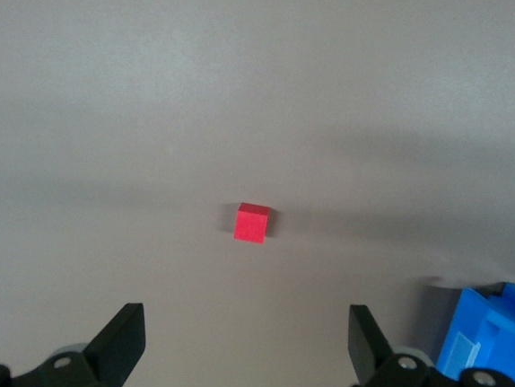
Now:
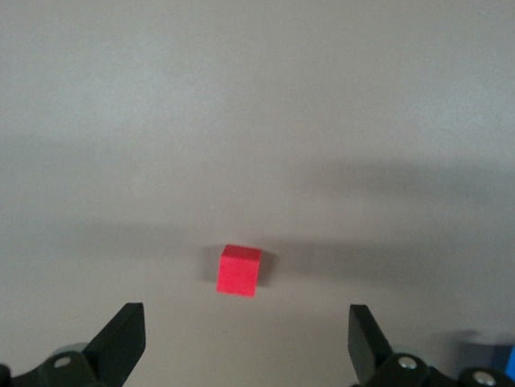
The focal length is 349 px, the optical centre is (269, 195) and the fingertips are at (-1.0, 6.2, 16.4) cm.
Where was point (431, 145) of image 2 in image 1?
[428, 122]
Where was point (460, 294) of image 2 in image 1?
[428, 247]
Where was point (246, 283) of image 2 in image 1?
[256, 233]
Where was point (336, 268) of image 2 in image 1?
[330, 223]
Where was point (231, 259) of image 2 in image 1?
[245, 215]
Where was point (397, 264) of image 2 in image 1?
[380, 222]
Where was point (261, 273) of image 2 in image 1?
[269, 226]
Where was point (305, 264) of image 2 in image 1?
[305, 220]
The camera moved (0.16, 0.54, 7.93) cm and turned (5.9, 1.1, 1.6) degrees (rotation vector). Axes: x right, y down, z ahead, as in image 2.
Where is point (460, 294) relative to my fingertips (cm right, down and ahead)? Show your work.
Same point in image 1: (428, 247)
Lens distortion: small
Without the rotation = (428, 247) rotated by (-5.9, -1.1, -1.6) degrees = (425, 279)
Parallax in x = 425 - 460 = -35 px
Pixels from centre = 425 - 269 = 156 px
Depth = (focal length * move right - pixels from centre * move ahead) / parallax = (349 * 0.16 - 156 * 7.93) / (-35) = (55.84 - 1237.08) / (-35) = -1181.24 / (-35) = 33.7 cm
Right of the camera: about 18.7 cm
Down from the camera: about 9.7 cm
From the fingertips = (right, down, depth) - fingertips = (18.7, 9.7, 33.7) - (-1.0, 6.2, 16.4) = (19.7, 3.5, 17.3) cm
Between the fingers? no
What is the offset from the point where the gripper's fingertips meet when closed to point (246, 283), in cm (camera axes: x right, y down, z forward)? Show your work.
Same point in image 1: (256, 233)
Lens distortion: small
Without the rotation = (256, 233) rotated by (-5.9, -1.1, -1.6) degrees = (251, 270)
Parallax in y = 270 - 283 = -13 px
Pixels from centre = 270 - 195 = 75 px
Depth = (focal length * move down - pixels from centre * move ahead) / parallax = (349 * 0.54 - 75 * 7.93) / (-13) = (188.46 - 594.75) / (-13) = -406.29 / (-13) = 31.3 cm
Right of the camera = (x - centre x) * depth / focal length = (246 - 269) * 31.3 / 349 = -2.1 cm
Down from the camera = (y - centre y) * depth / focal length = (283 - 195) * 31.3 / 349 = 7.9 cm
From the fingertips = (right, down, depth) - fingertips = (-2.1, 7.9, 31.3) - (-1.0, 6.2, 16.4) = (-1.1, 1.7, 14.9) cm
Between the fingers? no
